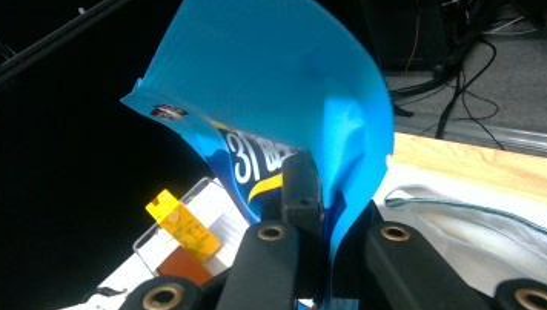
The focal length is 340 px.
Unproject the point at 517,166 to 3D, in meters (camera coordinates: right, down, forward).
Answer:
(0.310, 0.015, 0.415)

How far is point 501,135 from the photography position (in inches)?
48.69

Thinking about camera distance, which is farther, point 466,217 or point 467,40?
point 467,40

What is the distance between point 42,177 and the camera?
3.636 ft

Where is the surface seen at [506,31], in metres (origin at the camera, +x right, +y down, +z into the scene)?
(1.200, -0.637, 1.702)

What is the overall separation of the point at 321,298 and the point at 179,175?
4.505ft

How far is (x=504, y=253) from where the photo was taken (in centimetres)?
18.3

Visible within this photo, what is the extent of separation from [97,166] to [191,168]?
355 mm

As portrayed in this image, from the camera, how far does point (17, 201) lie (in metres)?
1.087

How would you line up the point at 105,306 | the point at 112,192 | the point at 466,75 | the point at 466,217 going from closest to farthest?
the point at 466,217 < the point at 105,306 < the point at 112,192 < the point at 466,75

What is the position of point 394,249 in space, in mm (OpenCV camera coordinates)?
(24, 19, 65)

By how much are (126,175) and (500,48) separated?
5.967 ft

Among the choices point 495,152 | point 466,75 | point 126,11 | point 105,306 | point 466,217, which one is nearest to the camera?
point 466,217

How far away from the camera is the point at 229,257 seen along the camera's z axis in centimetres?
50.3

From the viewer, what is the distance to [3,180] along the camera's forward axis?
1050 mm

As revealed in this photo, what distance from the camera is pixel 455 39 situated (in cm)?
161.0

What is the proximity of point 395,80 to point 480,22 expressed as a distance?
0.494 m

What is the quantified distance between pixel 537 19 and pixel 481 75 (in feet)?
1.207

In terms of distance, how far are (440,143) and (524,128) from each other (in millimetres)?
986

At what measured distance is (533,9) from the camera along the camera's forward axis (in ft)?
5.055

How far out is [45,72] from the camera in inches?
40.40

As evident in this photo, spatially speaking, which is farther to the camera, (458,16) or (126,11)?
(458,16)

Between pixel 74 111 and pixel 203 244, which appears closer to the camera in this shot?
pixel 203 244
